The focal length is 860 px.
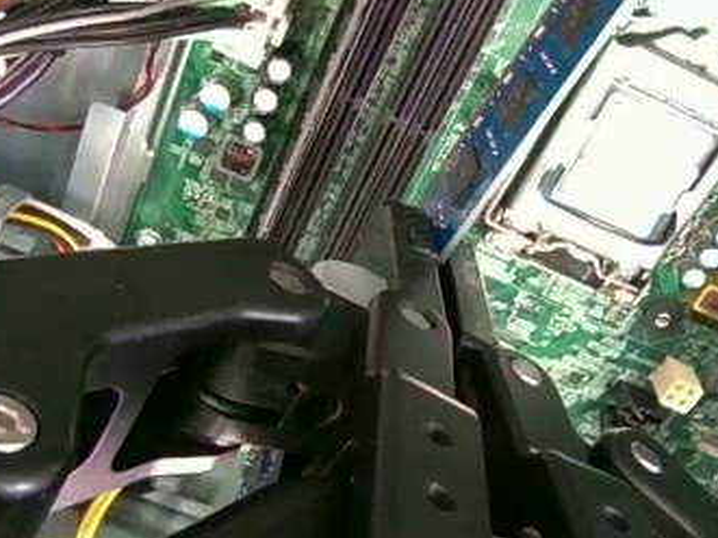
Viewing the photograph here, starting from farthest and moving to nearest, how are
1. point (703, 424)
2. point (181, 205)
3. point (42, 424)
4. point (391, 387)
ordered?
point (703, 424) → point (181, 205) → point (391, 387) → point (42, 424)

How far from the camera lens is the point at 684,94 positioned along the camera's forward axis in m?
0.221

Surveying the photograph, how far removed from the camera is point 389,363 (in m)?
0.107

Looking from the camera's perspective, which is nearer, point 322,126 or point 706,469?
point 322,126

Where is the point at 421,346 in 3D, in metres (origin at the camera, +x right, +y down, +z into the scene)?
(0.008, 0.010, 0.116)

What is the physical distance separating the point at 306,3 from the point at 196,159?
5.4 centimetres

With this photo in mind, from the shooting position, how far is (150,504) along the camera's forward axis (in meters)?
0.323

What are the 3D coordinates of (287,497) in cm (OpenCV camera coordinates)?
(-0.7, 2.3, 8.5)

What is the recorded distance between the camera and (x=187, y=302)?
101 millimetres

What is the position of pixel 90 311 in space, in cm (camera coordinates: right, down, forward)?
(-2.9, 0.5, 9.1)

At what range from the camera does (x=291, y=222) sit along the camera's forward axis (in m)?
0.244

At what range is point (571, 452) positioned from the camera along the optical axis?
10.8 cm

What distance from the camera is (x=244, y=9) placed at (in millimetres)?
195

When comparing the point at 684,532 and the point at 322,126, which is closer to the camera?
the point at 684,532

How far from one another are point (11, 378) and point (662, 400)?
0.222 metres

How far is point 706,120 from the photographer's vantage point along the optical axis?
226mm

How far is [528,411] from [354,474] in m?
0.034

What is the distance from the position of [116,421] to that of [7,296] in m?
0.020

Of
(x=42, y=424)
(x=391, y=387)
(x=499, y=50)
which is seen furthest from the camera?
(x=499, y=50)

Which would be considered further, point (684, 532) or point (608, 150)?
point (608, 150)

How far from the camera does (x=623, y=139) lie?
0.227 m

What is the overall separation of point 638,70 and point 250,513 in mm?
176
